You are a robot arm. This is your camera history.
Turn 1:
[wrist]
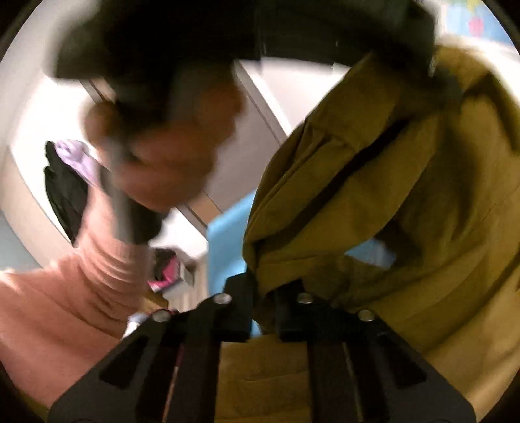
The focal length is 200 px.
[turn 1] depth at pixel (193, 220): 1.8 meters
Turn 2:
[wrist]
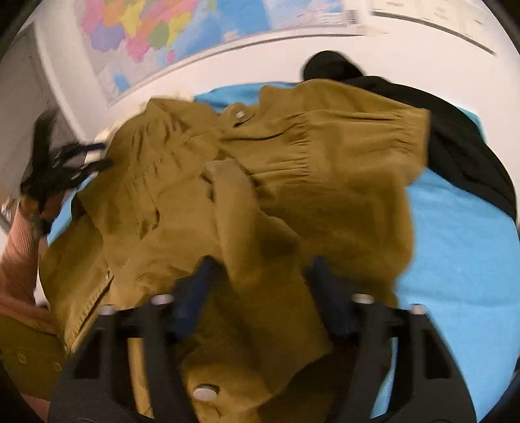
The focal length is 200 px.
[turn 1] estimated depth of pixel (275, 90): 1.1 meters
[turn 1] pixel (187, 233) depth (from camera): 1.9 meters
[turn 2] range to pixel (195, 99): 0.4 meters
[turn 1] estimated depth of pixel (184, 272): 1.9 meters
